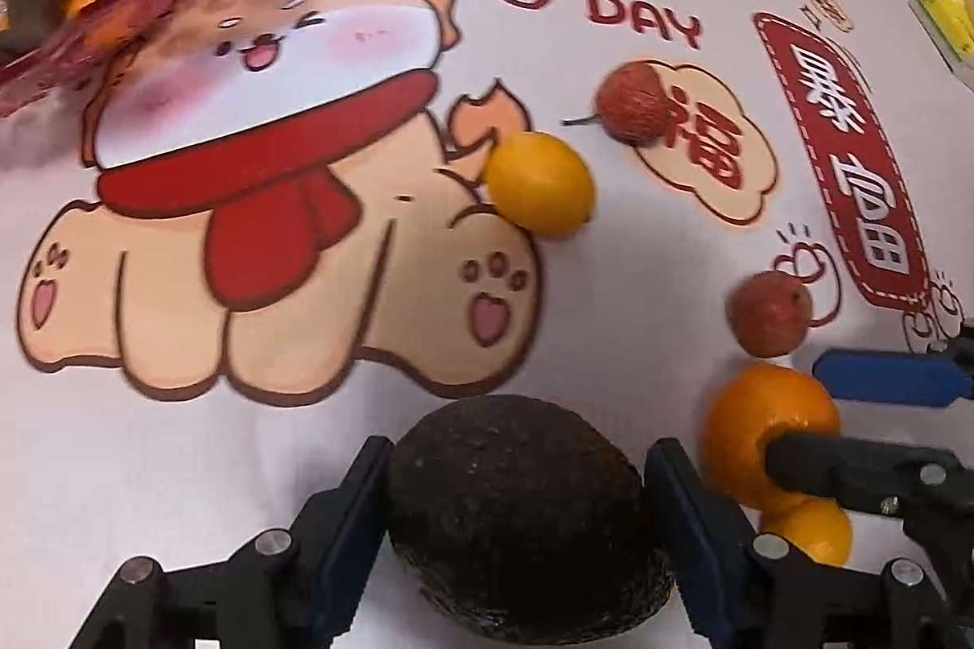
> If the image were flipped left-to-right, on which side of the yellow fruit seen at (538, 181) would the red apple seen at (770, 308) be, left or right?
left
> Pulling the red apple seen at (770, 308) toward the side edge of the photo it's farthest from: right or left?
left
> When painting this scene from back to front, would the avocado seen at (516, 512) be painted before the yellow fruit seen at (538, 181)?
no
> Does the avocado seen at (516, 512) miss out on being the less distant of it and the yellow fruit seen at (538, 181) from the lens?
no
